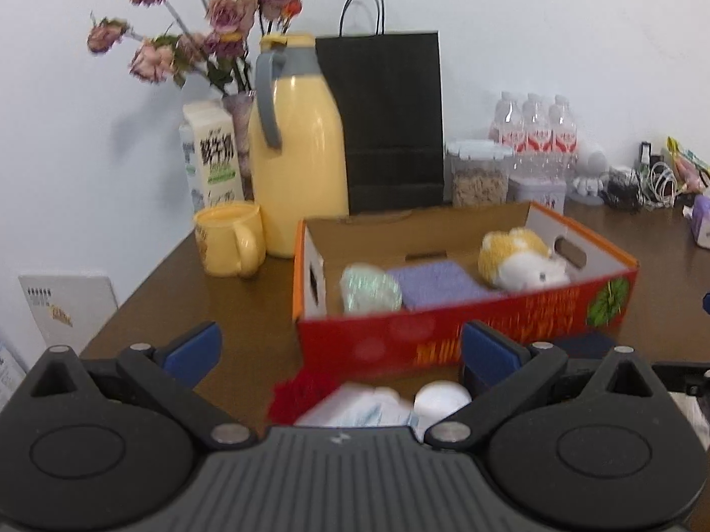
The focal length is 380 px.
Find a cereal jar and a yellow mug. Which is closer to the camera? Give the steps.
Cereal jar: pixel (479, 171), depth ≈ 61.0 cm
Yellow mug: pixel (230, 244), depth ≈ 47.1 cm
Depths: 47.1 < 61.0
Closer to the camera: yellow mug
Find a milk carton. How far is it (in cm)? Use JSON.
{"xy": [212, 155], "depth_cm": 56.7}
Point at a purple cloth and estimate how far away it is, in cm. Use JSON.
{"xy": [437, 285], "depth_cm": 42.0}
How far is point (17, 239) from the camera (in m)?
0.831
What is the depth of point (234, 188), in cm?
60.7
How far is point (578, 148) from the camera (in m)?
0.674
